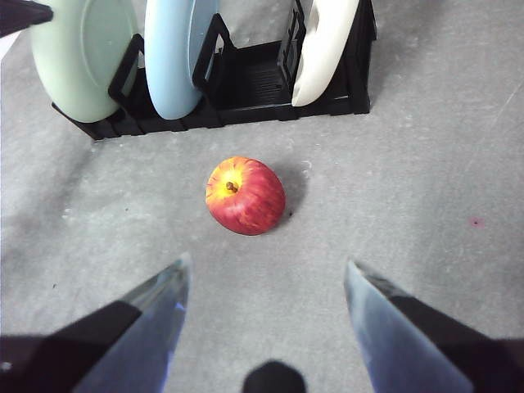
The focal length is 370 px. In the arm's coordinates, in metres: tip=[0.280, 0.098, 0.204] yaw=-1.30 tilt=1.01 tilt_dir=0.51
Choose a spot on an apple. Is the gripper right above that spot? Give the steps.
Apple: pixel (244, 196)
Going straight down, the gripper lands at: (354, 364)
Offset right in the picture ~ -0.068 m
Offset up in the picture ~ 0.124 m
Picture right, in the arm's axes = (cos(yaw), sin(yaw)) = (cos(-1.30), sin(-1.30)) = (0.267, -0.964)
Picture up, in the arm's axes = (-sin(yaw), cos(yaw)) = (0.964, 0.267)
Move = offset right * picture right + offset up * picture up = -0.068 * (0.267, -0.964) + 0.124 * (0.964, 0.267) = (0.101, 0.099) m
New position = tip + move = (0.280, 0.098) + (0.101, 0.099) = (0.381, 0.197) m
Distance to move = sqrt(0.101**2 + 0.099**2) = 0.141 m
Lined up (within 0.02 m)? 0.141 >= 0.02, so no
